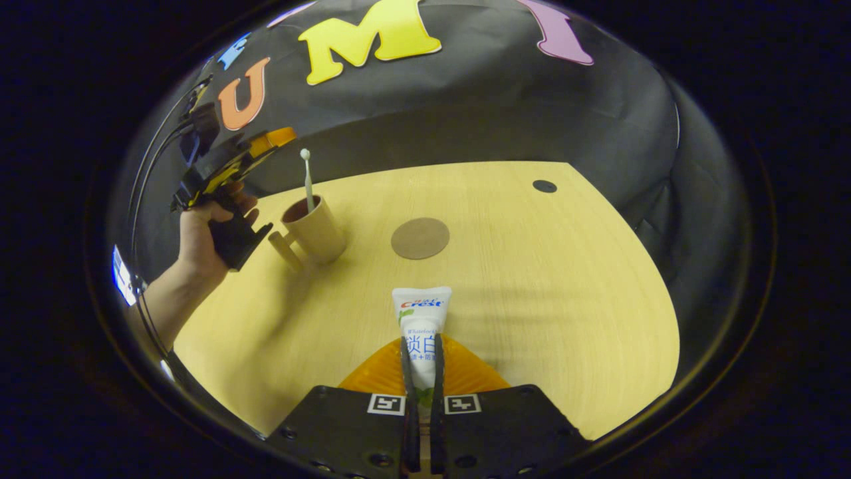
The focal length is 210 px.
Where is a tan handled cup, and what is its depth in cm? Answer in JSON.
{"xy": [316, 230], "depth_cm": 28.0}
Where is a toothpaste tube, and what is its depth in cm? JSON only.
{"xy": [419, 323], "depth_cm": 14.0}
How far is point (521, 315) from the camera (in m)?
0.21
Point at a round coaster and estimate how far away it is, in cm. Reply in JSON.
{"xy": [419, 238], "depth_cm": 33.1}
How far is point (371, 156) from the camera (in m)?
0.49
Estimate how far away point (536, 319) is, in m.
0.21
